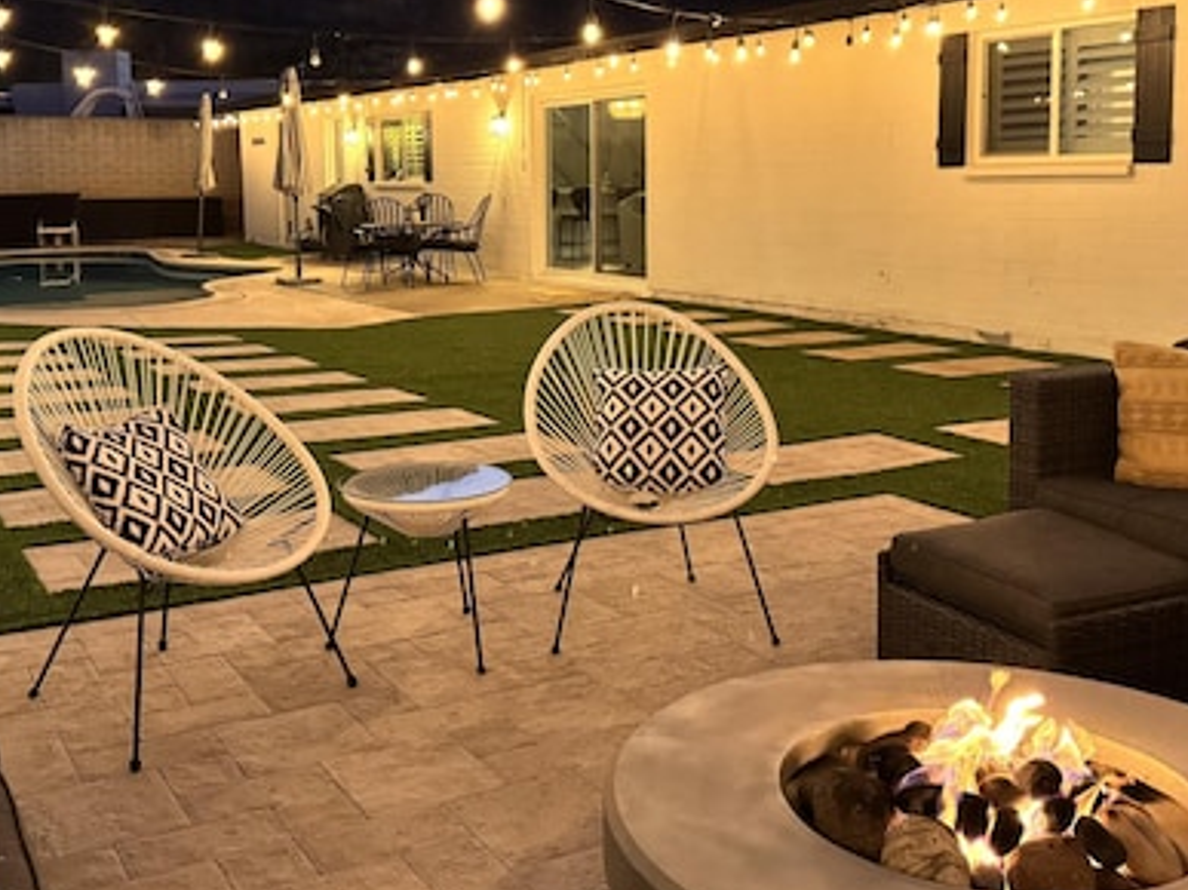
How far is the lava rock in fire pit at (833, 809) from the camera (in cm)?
172.9
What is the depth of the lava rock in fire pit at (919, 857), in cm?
162.8
